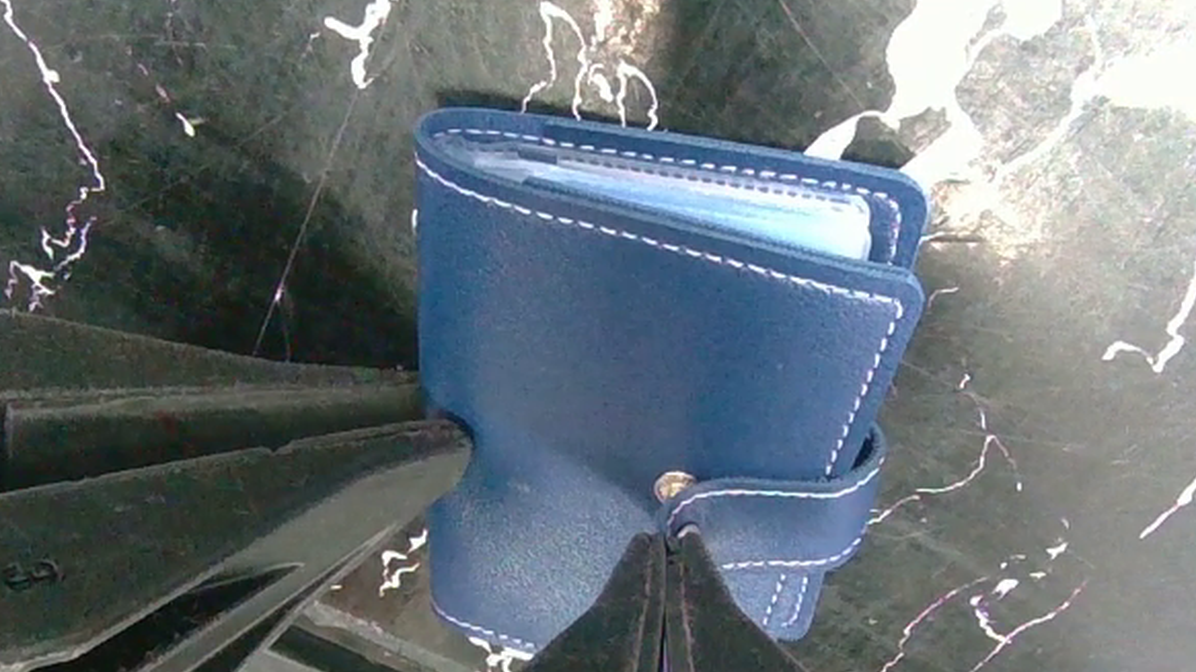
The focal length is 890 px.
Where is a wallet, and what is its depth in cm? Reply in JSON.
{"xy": [673, 292], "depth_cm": 13.4}
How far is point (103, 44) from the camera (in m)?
0.134
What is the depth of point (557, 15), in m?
0.124
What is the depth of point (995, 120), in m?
0.126
